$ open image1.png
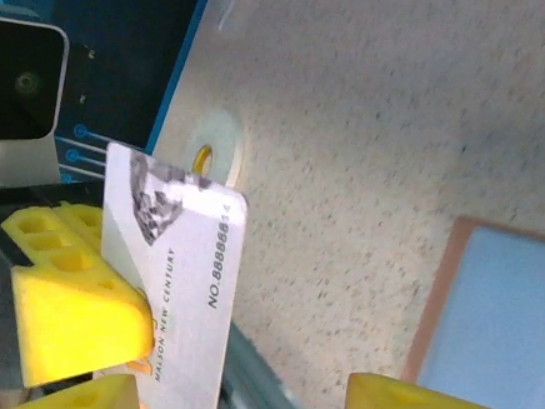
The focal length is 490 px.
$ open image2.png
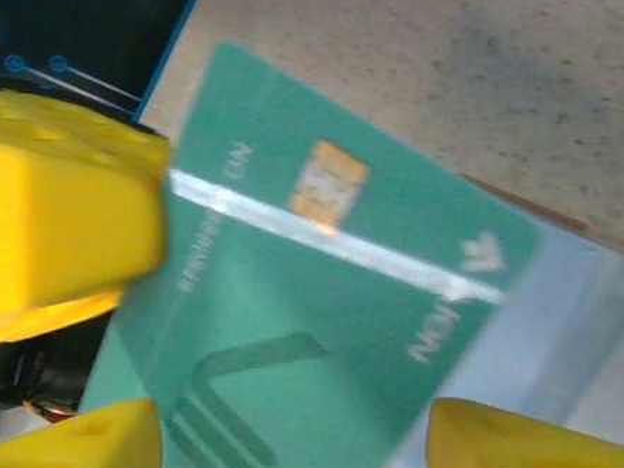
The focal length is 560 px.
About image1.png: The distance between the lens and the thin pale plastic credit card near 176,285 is 118 millimeters.
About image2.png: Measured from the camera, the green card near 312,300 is 82 millimeters away.
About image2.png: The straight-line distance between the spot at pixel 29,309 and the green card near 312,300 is 45 millimeters.
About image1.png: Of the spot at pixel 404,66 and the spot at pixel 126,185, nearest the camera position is the spot at pixel 126,185.
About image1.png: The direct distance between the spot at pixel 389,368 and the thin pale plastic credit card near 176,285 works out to 193 millimeters.
